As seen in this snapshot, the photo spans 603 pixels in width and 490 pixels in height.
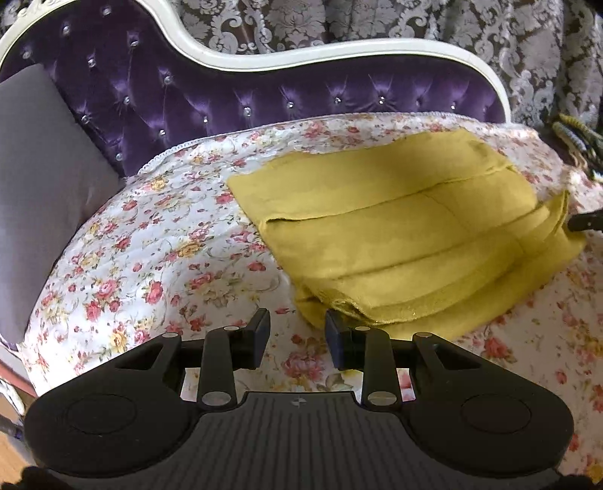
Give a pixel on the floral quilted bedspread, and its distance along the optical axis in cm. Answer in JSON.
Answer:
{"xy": [158, 249], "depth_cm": 30.6}

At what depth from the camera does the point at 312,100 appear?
536mm

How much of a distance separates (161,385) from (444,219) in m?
0.307

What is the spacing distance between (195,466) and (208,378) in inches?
1.28

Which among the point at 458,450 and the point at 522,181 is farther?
the point at 522,181

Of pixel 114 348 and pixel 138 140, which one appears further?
pixel 138 140

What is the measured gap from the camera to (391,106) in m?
0.534

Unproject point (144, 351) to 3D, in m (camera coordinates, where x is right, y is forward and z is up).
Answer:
(-0.053, 0.083, -0.035)

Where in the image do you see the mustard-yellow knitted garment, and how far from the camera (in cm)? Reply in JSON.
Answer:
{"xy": [407, 241], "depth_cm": 25.5}

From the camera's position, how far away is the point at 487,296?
19.2 cm

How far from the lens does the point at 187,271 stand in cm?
25.4

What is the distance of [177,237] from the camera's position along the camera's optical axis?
32.0 cm

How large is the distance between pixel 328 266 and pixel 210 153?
374 mm

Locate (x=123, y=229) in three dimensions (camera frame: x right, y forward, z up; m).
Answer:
(-0.248, 0.344, 0.031)

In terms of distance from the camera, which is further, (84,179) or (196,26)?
(196,26)

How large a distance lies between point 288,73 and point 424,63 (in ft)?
1.015

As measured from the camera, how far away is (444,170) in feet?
1.169

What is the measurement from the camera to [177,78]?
1.565 ft

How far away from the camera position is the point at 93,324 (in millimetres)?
238
